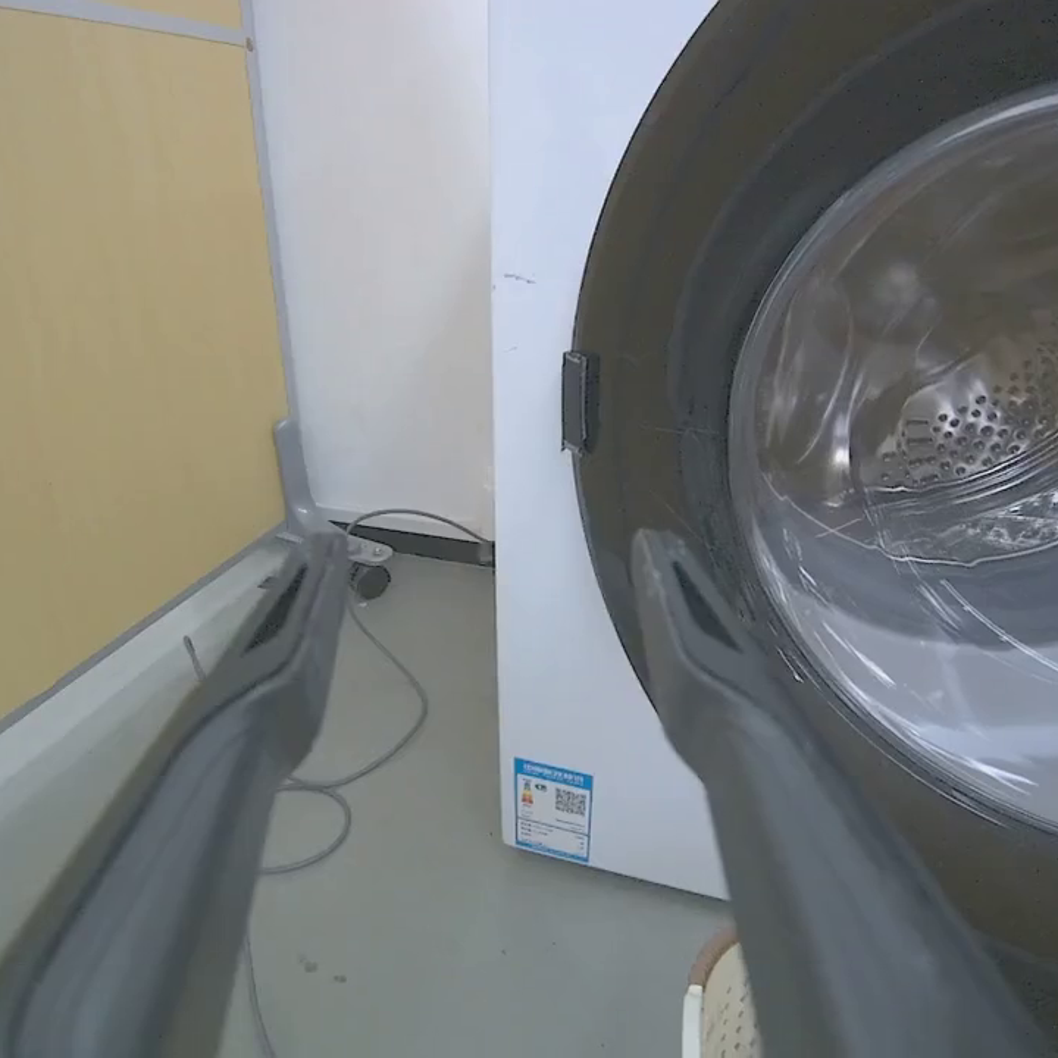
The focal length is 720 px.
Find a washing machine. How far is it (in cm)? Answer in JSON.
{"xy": [972, 274], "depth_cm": 39.4}
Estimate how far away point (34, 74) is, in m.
0.695
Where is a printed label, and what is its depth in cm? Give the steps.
Pixel: (547, 788)
Opposite edges: (516, 809), (589, 813)
Apparent span = √((589 − 516)² + (813 − 809)²) = 73 px
Real span ≈ 6.7 cm
Depth = focal length × real span / apparent span = 720 × 6.7 / 73 = 66.1 cm
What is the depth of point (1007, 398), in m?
0.422
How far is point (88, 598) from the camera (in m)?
0.868
